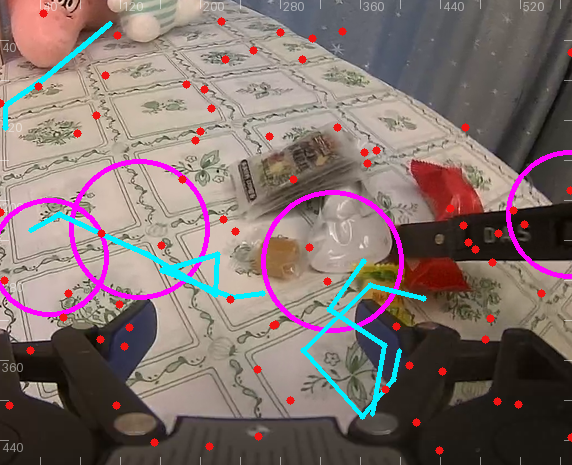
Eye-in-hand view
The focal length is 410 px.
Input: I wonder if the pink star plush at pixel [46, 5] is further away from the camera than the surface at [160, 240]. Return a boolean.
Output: true
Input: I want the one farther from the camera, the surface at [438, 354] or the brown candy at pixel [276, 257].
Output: It's the brown candy at pixel [276, 257].
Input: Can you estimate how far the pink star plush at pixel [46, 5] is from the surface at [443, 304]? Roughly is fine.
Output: Close to 48 cm.
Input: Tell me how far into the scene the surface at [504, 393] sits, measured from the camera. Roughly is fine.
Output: That's 7 cm.
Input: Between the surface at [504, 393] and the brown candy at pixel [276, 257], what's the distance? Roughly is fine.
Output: It comes to 17 cm.
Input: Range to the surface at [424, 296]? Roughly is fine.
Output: Somewhere near 24 cm.
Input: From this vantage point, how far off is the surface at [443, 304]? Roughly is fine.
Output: The depth is 24 cm.
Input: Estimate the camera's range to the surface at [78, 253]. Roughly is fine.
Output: I'd estimate 22 cm.
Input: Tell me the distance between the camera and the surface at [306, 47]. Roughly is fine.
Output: Around 47 cm.
